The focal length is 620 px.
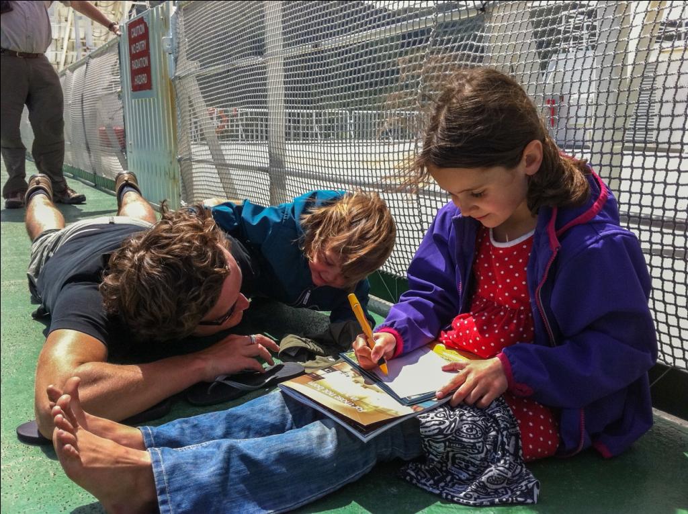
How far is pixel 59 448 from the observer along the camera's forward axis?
4.55 feet

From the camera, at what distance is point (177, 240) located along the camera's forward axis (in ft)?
6.98

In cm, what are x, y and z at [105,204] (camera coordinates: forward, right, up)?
(665, -258, 57)

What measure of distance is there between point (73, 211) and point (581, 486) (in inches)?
218

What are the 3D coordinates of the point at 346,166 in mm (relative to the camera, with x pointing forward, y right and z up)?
(3381, 13, 494)

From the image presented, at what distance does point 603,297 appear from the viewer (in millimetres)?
1582

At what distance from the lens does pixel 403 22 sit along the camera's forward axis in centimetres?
301

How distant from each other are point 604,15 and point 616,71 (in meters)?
0.22

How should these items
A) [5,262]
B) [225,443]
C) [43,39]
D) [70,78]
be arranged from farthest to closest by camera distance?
[70,78] > [43,39] > [5,262] > [225,443]

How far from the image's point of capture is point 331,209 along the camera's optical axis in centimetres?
253

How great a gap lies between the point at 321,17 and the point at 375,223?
1.72m

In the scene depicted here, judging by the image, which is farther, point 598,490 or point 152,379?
point 152,379

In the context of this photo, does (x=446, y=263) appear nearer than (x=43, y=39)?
Yes

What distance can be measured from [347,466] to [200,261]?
87 centimetres

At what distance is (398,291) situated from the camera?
3.29 m

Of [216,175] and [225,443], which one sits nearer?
[225,443]

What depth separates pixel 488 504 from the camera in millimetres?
1588

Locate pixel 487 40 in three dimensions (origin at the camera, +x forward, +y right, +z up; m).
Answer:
(2.66, 0.62, 0.93)

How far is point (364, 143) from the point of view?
323 cm

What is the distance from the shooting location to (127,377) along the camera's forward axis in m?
2.00

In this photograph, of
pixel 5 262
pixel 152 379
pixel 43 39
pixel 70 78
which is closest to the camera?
pixel 152 379

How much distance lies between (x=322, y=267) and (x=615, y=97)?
125 centimetres

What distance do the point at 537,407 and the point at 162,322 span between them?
1.24 m
